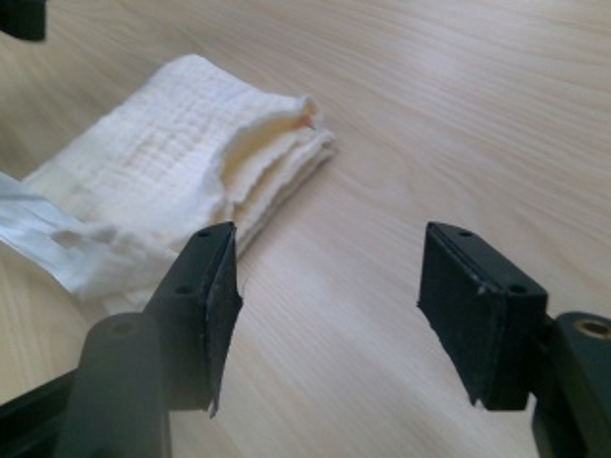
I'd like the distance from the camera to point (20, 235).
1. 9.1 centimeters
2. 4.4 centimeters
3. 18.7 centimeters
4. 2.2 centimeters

3.

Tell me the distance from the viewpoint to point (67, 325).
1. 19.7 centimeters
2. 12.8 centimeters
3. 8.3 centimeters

1.

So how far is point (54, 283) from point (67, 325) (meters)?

0.030 meters.

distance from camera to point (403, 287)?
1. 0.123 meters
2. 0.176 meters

2.

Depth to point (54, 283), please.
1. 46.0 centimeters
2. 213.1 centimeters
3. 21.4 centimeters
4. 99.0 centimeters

3.

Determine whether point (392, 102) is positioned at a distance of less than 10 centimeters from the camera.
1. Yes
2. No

2.

